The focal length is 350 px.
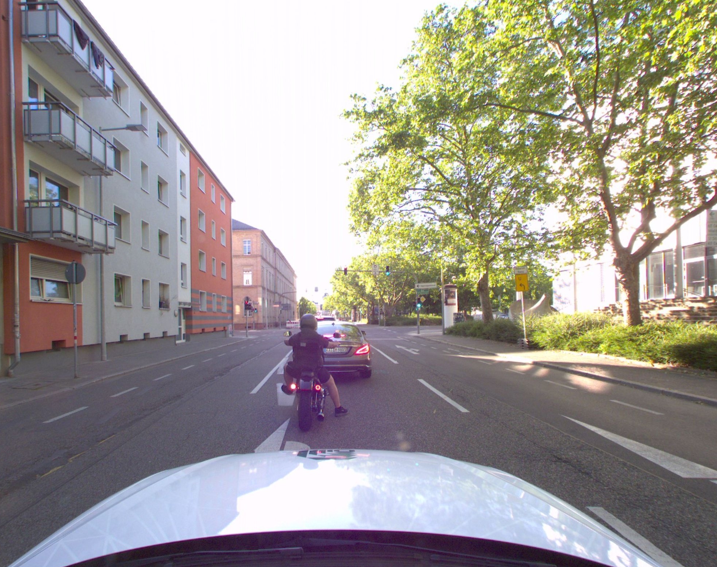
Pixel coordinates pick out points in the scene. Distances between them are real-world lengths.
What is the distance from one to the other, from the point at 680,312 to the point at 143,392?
22.3 m

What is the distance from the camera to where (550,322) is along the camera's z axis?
48.7 feet

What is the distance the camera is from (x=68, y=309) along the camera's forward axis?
10602mm

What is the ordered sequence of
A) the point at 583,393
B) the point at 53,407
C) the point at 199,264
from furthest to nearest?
the point at 199,264, the point at 583,393, the point at 53,407

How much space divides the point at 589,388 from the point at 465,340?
531 inches

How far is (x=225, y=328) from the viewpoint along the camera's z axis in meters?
28.3

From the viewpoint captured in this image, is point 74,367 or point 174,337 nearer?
point 74,367

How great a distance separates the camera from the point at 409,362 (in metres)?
11.8

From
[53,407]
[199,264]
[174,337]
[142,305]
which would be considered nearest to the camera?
[53,407]

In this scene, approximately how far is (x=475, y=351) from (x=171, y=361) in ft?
42.1

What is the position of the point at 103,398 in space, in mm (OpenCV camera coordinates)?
(-5356, 2349, 6639)

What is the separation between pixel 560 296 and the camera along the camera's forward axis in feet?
116

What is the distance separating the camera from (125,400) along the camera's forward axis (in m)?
6.54

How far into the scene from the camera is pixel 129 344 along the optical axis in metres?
14.3

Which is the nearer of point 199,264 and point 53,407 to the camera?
point 53,407

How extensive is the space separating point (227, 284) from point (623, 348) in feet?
87.1

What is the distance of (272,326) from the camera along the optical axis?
5565 cm

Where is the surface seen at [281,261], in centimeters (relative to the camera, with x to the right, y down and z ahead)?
(-1539, -417, 6782)

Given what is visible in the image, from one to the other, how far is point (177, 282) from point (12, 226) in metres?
10.5

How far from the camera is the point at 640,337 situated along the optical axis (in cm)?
1092

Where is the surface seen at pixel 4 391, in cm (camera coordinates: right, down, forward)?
(-808, 239, 702)

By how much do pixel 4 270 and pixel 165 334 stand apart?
377 inches
